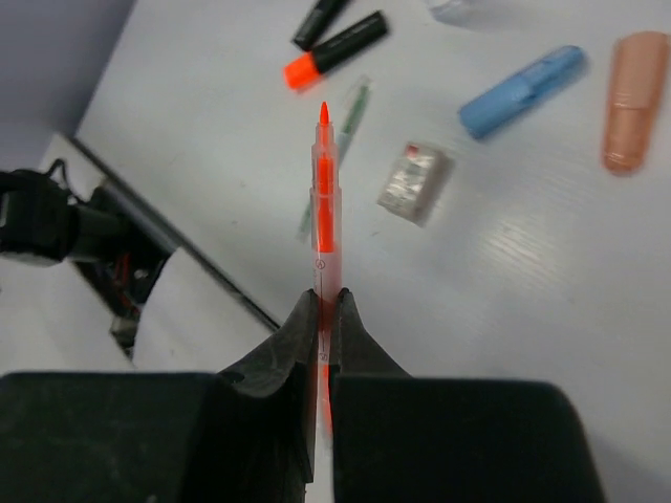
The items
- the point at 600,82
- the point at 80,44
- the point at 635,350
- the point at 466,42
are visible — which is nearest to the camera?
the point at 635,350

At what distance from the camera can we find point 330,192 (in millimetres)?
130

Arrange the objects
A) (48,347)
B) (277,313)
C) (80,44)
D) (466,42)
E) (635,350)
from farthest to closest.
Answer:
(80,44), (48,347), (277,313), (466,42), (635,350)

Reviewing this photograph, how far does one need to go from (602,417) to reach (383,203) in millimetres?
193

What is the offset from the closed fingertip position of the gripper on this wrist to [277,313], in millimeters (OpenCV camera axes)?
(-54, 39, 218)

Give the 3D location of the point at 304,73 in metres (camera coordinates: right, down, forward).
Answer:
(-0.038, -0.163, 0.382)

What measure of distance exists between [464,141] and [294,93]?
0.608 feet

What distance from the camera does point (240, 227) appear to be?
40.9cm

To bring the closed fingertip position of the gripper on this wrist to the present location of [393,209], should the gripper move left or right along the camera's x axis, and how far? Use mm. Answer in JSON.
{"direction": "right", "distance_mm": 42}

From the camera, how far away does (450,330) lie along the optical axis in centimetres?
28.4

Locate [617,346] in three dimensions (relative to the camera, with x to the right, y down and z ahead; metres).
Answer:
(0.156, 0.056, 0.233)

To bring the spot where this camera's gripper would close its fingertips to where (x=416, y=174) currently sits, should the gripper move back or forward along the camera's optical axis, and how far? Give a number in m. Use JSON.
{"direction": "forward", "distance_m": 0.152}

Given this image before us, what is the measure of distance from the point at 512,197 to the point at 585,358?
0.110 m

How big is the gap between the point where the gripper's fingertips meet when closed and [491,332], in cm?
16.2

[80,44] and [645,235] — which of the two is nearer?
[645,235]

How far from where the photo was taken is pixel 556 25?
0.925ft

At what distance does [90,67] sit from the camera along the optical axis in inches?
25.55

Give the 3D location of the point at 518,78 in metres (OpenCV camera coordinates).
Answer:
(0.118, -0.116, 0.277)

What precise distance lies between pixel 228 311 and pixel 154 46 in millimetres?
404

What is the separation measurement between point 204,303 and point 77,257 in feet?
0.567

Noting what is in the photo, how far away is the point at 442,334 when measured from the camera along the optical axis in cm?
28.6

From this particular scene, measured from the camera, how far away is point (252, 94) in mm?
433

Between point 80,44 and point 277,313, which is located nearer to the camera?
point 277,313

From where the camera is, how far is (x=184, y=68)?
50.9cm

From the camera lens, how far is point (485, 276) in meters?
0.278

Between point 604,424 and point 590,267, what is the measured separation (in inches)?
3.53

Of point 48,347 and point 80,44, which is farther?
point 80,44
